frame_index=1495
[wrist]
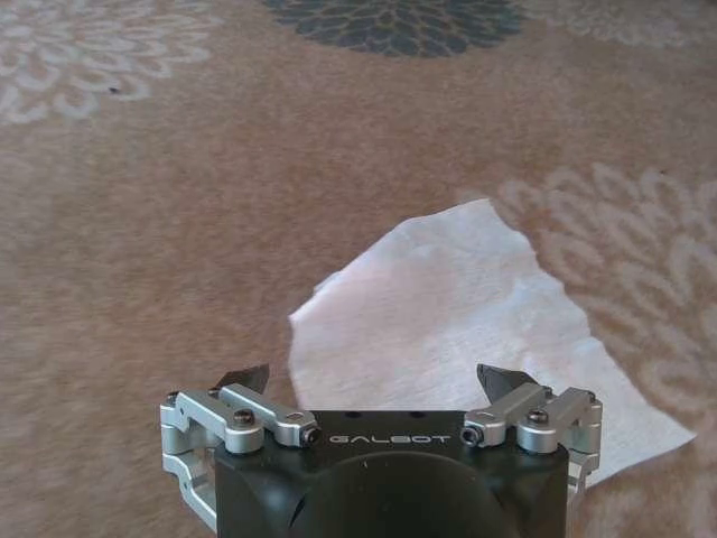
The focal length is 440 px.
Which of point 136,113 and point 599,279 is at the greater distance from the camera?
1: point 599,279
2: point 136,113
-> 2
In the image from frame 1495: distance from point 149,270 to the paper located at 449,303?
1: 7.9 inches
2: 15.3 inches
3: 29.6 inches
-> 1
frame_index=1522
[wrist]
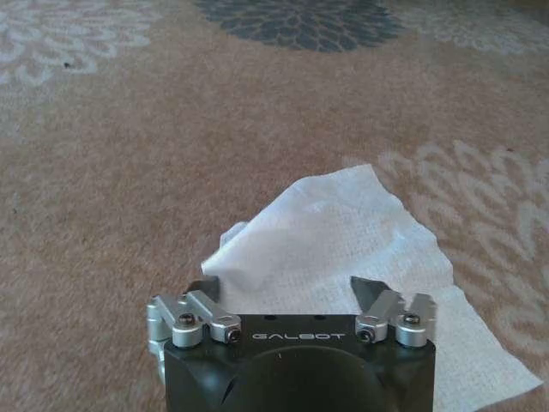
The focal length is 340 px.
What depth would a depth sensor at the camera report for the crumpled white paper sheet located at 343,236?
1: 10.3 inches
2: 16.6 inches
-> 1
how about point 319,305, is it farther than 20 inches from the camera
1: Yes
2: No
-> 2
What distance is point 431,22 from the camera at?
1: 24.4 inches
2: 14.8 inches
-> 1
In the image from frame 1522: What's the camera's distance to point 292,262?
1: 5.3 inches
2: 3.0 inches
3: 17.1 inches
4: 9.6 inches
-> 4
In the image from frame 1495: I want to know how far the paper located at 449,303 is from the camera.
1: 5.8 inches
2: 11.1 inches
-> 2
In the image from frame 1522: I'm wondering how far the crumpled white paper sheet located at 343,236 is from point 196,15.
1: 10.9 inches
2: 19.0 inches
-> 2
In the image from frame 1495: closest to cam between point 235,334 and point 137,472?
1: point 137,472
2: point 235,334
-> 1
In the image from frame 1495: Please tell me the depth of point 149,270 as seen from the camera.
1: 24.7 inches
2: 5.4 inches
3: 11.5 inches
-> 3
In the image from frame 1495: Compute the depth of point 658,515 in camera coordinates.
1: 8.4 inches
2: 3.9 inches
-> 1
